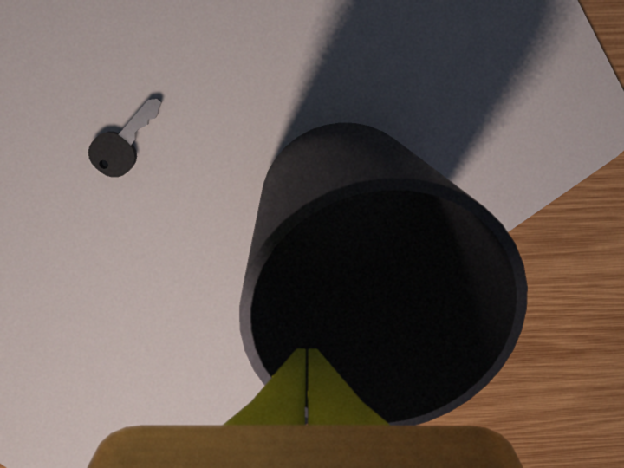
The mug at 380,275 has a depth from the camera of 22 cm.
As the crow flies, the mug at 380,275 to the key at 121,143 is 13 cm.
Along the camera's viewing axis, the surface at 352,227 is 22 cm out.
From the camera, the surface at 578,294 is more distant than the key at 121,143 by 5 cm.
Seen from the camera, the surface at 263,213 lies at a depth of 15 cm.
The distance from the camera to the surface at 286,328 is 16 cm.
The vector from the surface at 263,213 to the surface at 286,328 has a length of 4 cm.
